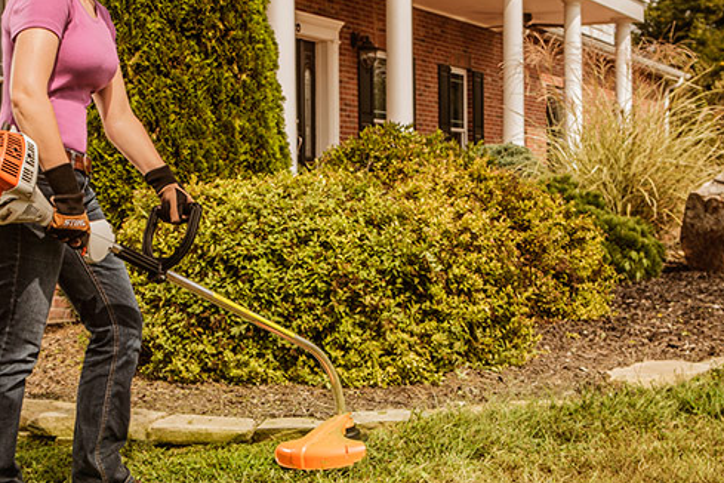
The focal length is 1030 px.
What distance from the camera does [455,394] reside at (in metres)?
4.43

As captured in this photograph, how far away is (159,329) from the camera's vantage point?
4622 millimetres

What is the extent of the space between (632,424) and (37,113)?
244cm

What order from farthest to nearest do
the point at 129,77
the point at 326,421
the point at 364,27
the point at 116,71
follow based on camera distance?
the point at 364,27 > the point at 129,77 > the point at 326,421 > the point at 116,71

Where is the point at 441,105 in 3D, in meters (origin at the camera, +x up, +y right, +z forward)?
(2.02, 1.18, 15.35)

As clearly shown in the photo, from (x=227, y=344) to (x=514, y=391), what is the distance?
1.27 meters

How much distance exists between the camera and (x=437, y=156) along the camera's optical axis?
658cm

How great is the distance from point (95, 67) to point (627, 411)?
2.36 meters

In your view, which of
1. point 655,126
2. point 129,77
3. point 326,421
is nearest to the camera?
point 326,421

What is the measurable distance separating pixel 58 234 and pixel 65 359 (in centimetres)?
281

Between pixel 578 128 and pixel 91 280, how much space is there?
24.9 feet

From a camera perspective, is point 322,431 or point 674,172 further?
point 674,172

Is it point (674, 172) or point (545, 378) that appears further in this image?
point (674, 172)

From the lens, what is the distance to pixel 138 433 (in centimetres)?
377

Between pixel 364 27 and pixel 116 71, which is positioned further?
pixel 364 27

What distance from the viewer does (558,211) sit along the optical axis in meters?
6.69

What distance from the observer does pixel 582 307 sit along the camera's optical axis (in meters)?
6.55

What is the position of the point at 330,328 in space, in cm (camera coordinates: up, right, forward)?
(-40, -14, 469)

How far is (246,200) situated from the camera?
4837 millimetres

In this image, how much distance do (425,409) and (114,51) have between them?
1983mm

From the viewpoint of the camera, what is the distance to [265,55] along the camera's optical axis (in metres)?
5.80

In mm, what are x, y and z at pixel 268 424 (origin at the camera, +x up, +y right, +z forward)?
(-673, -344, 3775)

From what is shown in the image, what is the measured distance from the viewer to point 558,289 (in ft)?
21.4
